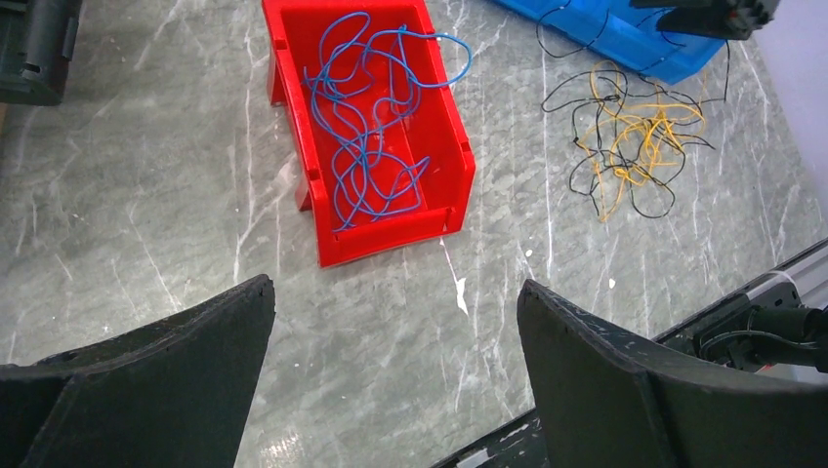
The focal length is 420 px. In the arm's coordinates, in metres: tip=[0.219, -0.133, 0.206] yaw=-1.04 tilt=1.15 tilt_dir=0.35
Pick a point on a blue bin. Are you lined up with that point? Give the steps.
Blue bin: at (631, 43)
Spot straight below the gripper: (311, 311)
Error right in the image ≈ 0.310 m
Error up in the image ≈ 0.287 m
Image right, in the arm's axes = (cos(yaw), sin(yaw)) = (cos(-1.04), sin(-1.04)) = (0.506, -0.862)
Image up, in the arm's axes = (-sin(yaw), cos(yaw)) = (0.862, 0.506)
Move = error right * image right + error up * image up = 0.310 * (0.506, -0.862) + 0.287 * (0.862, 0.506) = (0.404, -0.122) m
New position = tip + move = (0.219, -0.133) + (0.404, -0.122) = (0.623, -0.255) m
Length of the move = sqrt(0.404^2 + (-0.122)^2) = 0.422 m
Lined up (within 0.02 m)? 0.422 >= 0.02, so no
